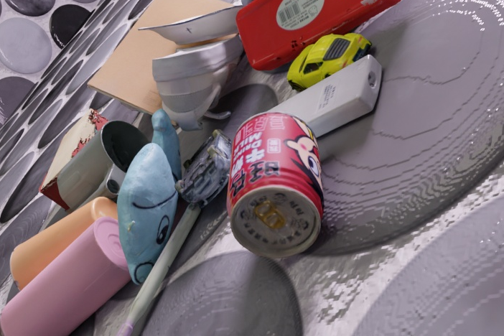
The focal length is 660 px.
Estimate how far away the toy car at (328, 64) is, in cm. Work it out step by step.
Endpoints: (287, 80), (364, 37)
Actual size ≈ 8.1 cm
Size in pixels = √((364 - 287)² + (80 - 37)²) = 88 px
Distance from the camera = focal length · actual size / size in pixels = 660 · 8.1 / 88 = 60.8 cm
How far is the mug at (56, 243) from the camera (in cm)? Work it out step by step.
Endpoints: (11, 275), (111, 200)
Actual size ≈ 13.7 cm
Size in pixels = √((111 - 11)² + (275 - 200)²) = 125 px
Distance from the camera = focal length · actual size / size in pixels = 660 · 13.7 / 125 = 72.3 cm
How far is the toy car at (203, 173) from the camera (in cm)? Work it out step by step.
Endpoints: (231, 142), (185, 201)
Actual size ≈ 7.2 cm
Size in pixels = √((231 - 185)² + (201 - 142)²) = 75 px
Distance from the camera = focal length · actual size / size in pixels = 660 · 7.2 / 75 = 63.4 cm
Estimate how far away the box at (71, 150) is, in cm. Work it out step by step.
Endpoints: (94, 109), (53, 201)
Actual size ≈ 15.6 cm
Size in pixels = √((94 - 53)² + (201 - 109)²) = 101 px
Distance from the camera = focal length · actual size / size in pixels = 660 · 15.6 / 101 = 101.9 cm
